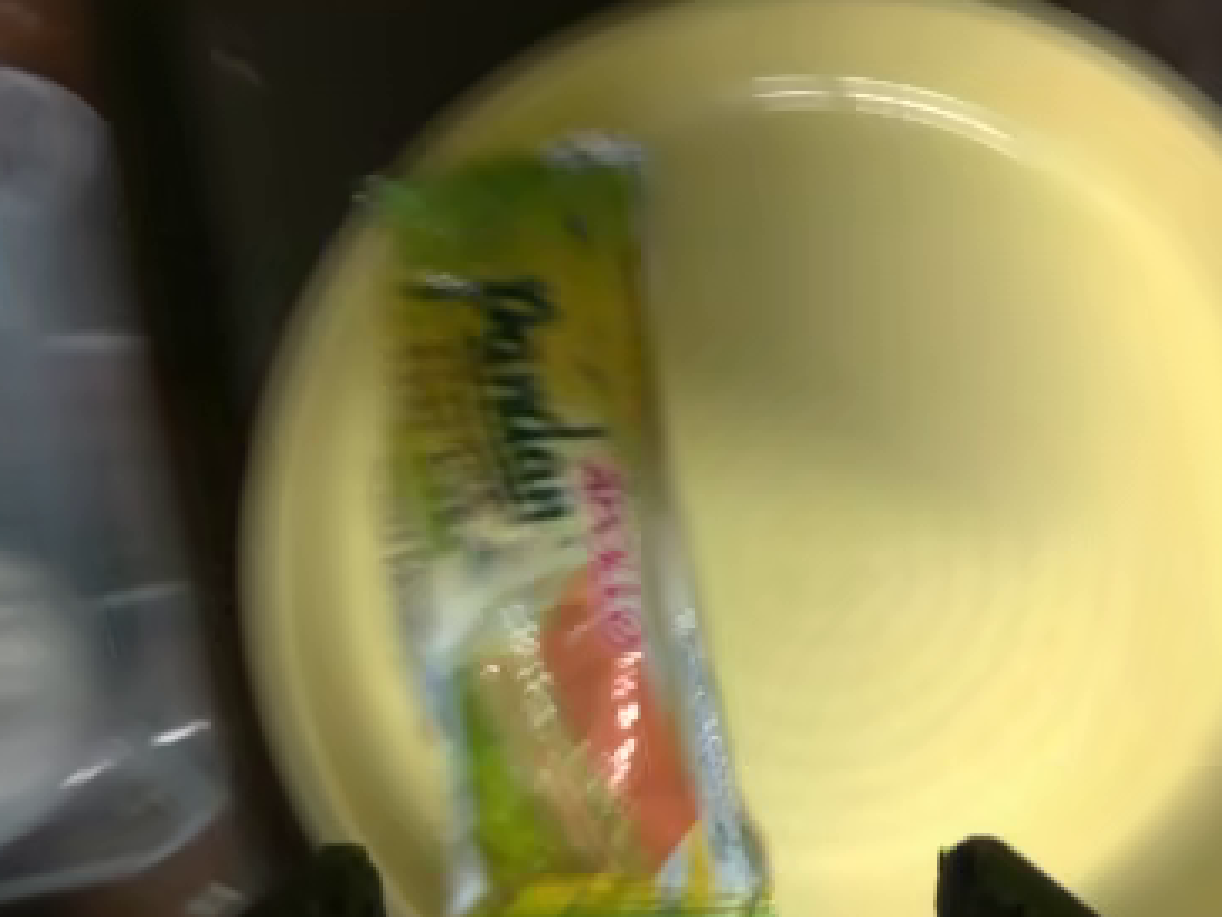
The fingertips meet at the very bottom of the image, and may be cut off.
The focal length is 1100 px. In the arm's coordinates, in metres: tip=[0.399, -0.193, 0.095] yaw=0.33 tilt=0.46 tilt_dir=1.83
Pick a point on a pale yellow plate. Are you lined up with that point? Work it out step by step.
Pale yellow plate: pixel (1032, 404)
Where the gripper would land: (626, 724)
Error right in the image ≈ 0.069 m
Error up in the image ≈ 0.054 m
Image right, in the arm's axes = (cos(yaw), sin(yaw)) = (cos(0.33), sin(0.33)) = (0.946, 0.324)
Image up, in the arm's axes = (-sin(yaw), cos(yaw)) = (-0.324, 0.946)
Move = error right * image right + error up * image up = 0.069 * (0.946, 0.324) + 0.054 * (-0.324, 0.946) = (0.048, 0.073) m
Goal = tip + move = (0.399, -0.193) + (0.048, 0.073) = (0.447, -0.120) m
Distance to move = sqrt(0.048^2 + 0.073^2) = 0.087 m
Lined up (within 0.02 m)? 0.087 >= 0.02, so no
